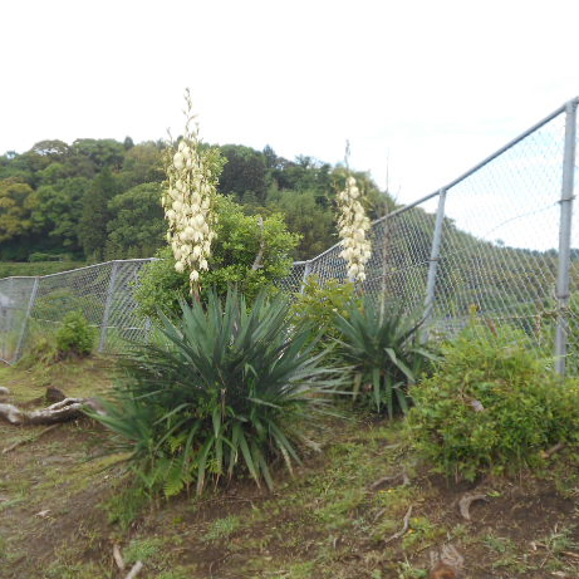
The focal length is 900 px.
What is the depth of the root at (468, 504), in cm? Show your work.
Opposite edges: (483, 493), (463, 519)
Physical span ~ 12.4 cm
Apparent span = sqrt((483 - 463)**2 + (519 - 493)**2) = 33 px
Distance from the camera = focal length * physical span / apparent span = 900 * 12.4 / 33 = 338.2 cm
